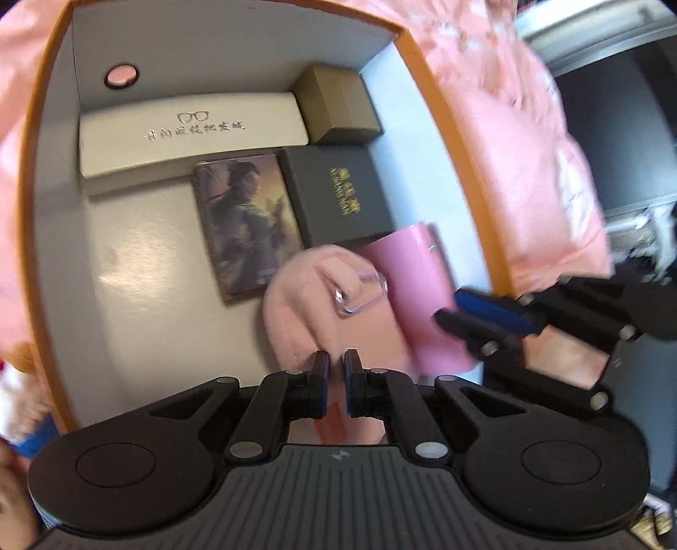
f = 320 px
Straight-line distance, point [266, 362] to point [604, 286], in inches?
approx. 8.4 inches

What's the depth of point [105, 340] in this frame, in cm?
approx. 14.9 centimetres

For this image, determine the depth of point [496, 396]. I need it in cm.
approx. 8.1 centimetres

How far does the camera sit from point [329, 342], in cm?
approx. 14.9 centimetres

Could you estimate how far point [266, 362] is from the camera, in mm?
approx. 202 millimetres

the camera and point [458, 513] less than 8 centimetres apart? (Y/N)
Y

